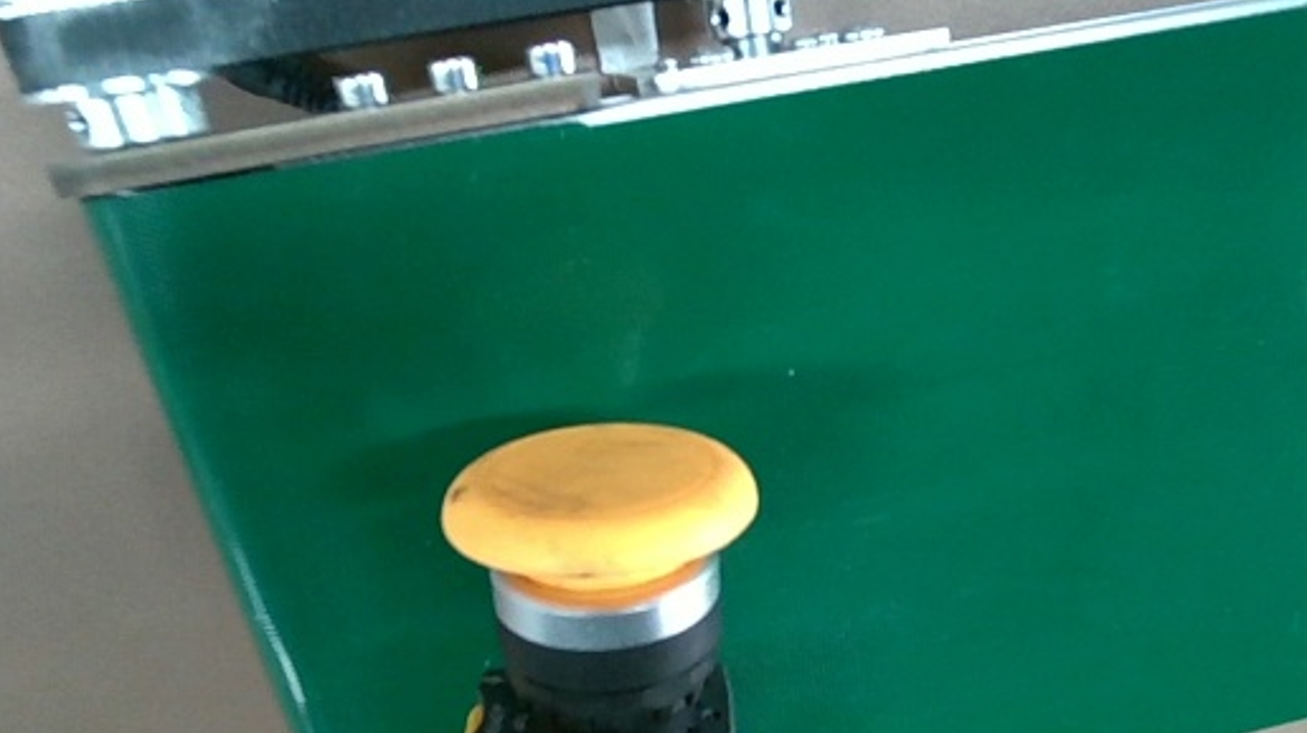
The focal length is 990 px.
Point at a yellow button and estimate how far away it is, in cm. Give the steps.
Pixel: (590, 505)
Edges: (445, 508), (755, 508)
Size in pixels = 755 − 445 = 310 px
Actual size ≈ 3.7 cm
Distance = focal length × actual size ÷ size in pixels = 990 × 3.7 ÷ 310 = 11.8 cm
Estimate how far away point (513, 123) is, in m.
0.144
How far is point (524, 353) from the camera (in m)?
0.157
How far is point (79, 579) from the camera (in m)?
0.231
